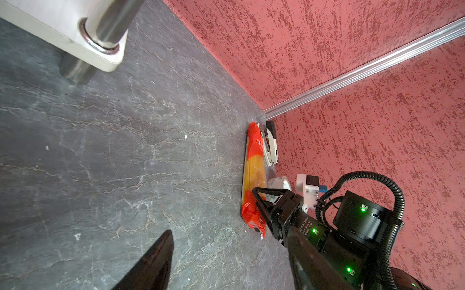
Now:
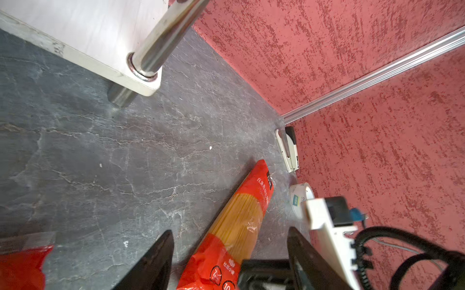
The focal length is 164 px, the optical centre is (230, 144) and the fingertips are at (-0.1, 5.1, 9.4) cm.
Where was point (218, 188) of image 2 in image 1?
[193, 179]
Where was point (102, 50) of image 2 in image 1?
[44, 9]
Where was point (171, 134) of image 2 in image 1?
[140, 118]
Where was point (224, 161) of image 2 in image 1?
[200, 151]
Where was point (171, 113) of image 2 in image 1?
[141, 97]
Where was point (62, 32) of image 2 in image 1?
out of view
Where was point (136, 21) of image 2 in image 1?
out of view
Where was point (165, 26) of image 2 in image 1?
out of view
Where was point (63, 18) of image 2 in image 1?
out of view
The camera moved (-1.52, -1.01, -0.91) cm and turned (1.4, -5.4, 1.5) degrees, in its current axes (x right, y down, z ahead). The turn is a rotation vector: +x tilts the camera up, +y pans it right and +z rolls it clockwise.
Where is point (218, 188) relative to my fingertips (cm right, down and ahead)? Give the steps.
In image 1: (193, 179)
Lens distortion: small
Corrected for the turn = (193, 179) rotated by (-1.4, 5.4, -1.5) degrees = (210, 183)
Parallax in x = 210 - 218 = -8 px, too small to triangulate
Estimated depth ≈ 29.4 cm
Right of the camera ≈ -2.1 cm
Down from the camera ≈ 7.5 cm
Offset = (right, down, depth) - fingertips = (-2.1, 7.5, 29.4) - (-0.1, 5.1, 9.4) = (-2.0, 2.4, 20.0) cm
Between the fingers? no
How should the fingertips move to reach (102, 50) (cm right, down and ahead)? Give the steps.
In image 1: (44, 9)
Lens distortion: small
Corrected for the turn = (44, 9) rotated by (-1.4, 5.4, -1.5) degrees = (76, 32)
Parallax in x = 76 - 102 = -26 px
Pixels from centre = 76 - 230 = -154 px
Depth = (focal length × move right - pixels from centre × move ahead) / parallax = (164 × (-1.52) - (-154) × (-0.91)) / (-26) = (-249.28 - 140.14) / (-26) = -389.42 / (-26) = 15.0 cm
Right of the camera ≈ -11.8 cm
Down from the camera ≈ -8.0 cm
Offset = (right, down, depth) - fingertips = (-11.8, -8.0, 15.0) - (-0.1, 5.1, 9.4) = (-11.7, -13.1, 5.6) cm
Between the fingers? no
